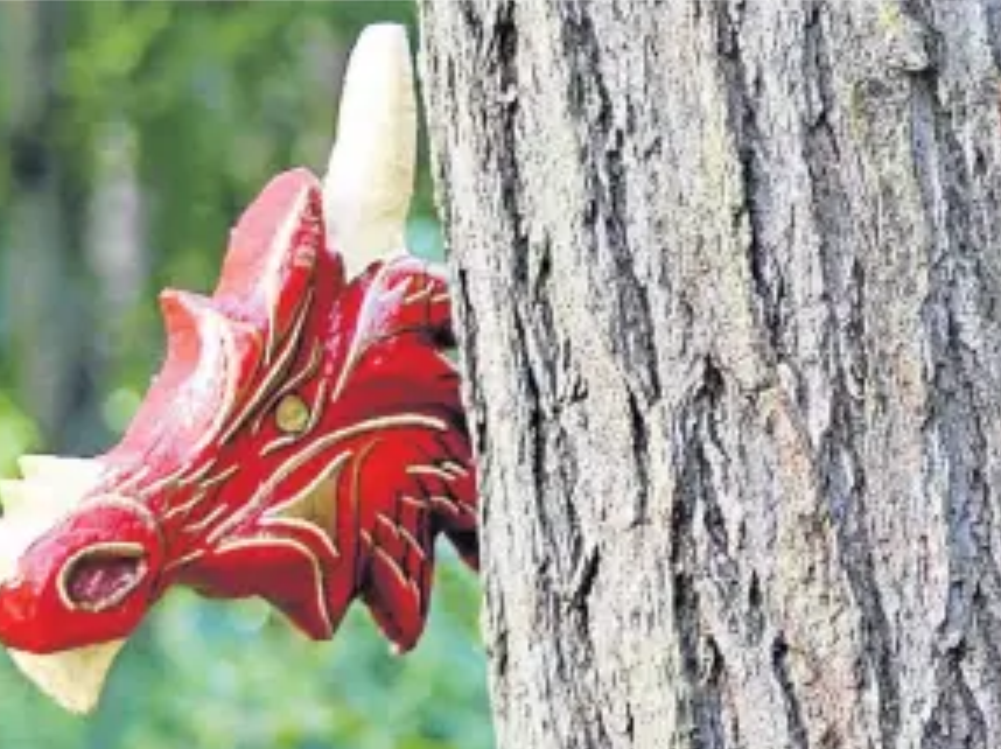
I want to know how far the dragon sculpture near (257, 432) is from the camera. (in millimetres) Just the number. 1937
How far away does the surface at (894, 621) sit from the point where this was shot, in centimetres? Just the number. 178.4
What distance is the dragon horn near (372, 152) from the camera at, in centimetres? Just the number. 195.8
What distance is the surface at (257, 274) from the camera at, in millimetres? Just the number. 1933
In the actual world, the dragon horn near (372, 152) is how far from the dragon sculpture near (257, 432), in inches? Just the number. 6.3
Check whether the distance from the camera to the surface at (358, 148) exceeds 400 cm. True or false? False
